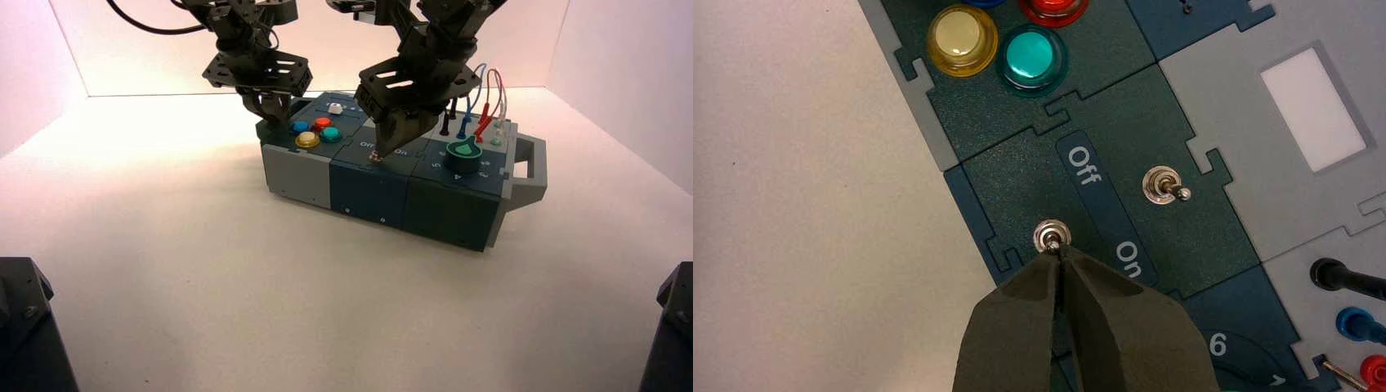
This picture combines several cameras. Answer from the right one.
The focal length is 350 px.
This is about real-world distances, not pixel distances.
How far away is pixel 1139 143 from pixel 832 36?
0.517 ft

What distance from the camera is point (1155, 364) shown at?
7.0 centimetres

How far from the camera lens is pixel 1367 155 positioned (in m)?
0.147

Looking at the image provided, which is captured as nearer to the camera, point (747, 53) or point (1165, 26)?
point (1165, 26)

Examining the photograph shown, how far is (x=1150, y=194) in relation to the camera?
0.154m

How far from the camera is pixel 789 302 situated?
17.1 cm

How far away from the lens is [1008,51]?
0.150 metres

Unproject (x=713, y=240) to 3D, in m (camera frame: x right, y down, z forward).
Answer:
(-0.164, 0.022, 0.176)

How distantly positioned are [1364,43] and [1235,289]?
11.8 cm

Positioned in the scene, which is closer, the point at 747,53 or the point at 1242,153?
the point at 1242,153

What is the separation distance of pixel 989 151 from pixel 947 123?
0.079ft

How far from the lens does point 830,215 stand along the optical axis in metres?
0.169

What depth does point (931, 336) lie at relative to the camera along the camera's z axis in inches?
6.45

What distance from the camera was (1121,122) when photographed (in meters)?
0.155

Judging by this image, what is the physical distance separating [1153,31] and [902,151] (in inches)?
5.03

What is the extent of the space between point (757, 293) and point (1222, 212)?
0.743ft

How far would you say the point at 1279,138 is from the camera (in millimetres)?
150

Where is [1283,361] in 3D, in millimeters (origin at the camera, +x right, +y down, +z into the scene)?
(108, 71, 150)

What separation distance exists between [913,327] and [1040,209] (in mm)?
83

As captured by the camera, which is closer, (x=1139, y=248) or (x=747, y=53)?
(x=1139, y=248)

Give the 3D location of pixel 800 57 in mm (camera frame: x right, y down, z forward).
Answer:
(-116, -70, 172)
